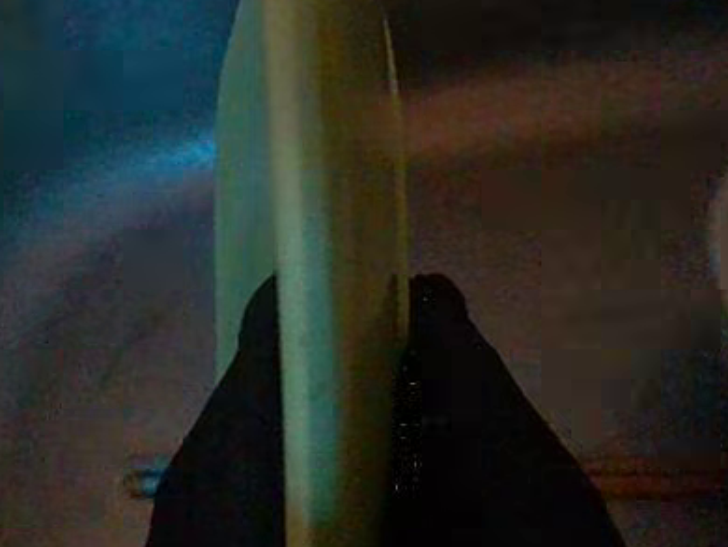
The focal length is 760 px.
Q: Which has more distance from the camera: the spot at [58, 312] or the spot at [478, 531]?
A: the spot at [58, 312]
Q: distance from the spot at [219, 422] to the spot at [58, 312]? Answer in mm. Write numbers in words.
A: two hundred twenty-three millimetres
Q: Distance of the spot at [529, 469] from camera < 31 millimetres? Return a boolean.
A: false
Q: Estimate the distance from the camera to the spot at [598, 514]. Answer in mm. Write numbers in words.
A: sixty-five millimetres
